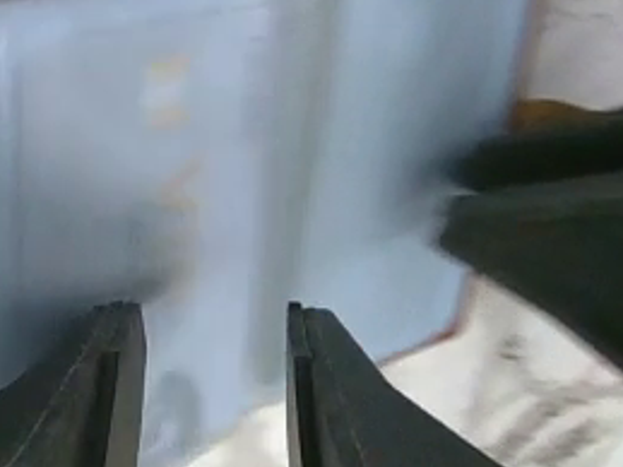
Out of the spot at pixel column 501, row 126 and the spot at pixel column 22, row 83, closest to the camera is the spot at pixel column 22, row 83.
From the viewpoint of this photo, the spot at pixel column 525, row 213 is 18.3 centimeters away.
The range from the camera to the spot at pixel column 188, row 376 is 17.8 centimeters.
